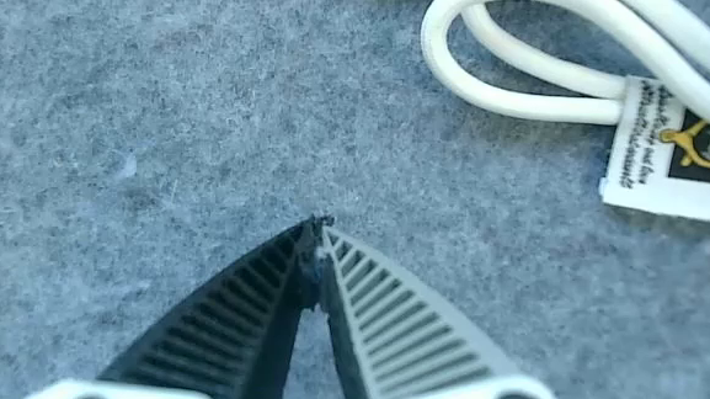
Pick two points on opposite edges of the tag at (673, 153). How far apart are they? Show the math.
True span ≈ 2.4 cm
Edge pixels: (661, 213), (683, 106)
Span in the image = √((683 - 661)² + (213 - 106)²) = 109 px
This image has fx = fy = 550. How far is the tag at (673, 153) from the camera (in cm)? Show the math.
Depth = focal length × true span / span in the image = 550 × 2.4 / 109 = 12.1 cm
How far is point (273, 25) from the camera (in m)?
0.15
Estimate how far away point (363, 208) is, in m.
0.14
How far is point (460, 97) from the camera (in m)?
0.14
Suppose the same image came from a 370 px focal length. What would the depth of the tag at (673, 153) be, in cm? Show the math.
Depth = focal length × true span / span in the image = 370 × 2.4 / 109 = 8.1 cm
